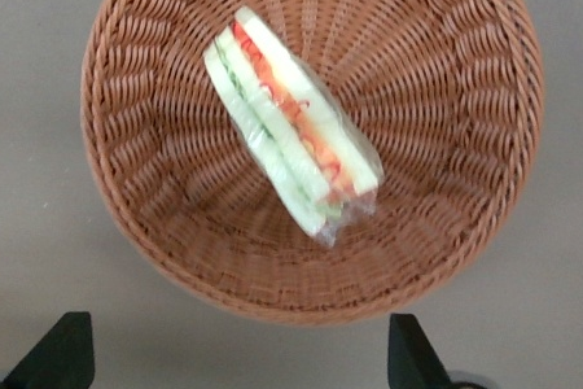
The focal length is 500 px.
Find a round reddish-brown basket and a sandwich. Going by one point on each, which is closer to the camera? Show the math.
Round reddish-brown basket: at (150, 206), depth ≈ 35.6 cm
Sandwich: at (292, 119), depth ≈ 27.7 cm
Comparison: 27.7 < 35.6
Closer to the camera: sandwich
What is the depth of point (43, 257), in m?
0.413
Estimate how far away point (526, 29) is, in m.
0.295
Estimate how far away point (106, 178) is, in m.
0.331
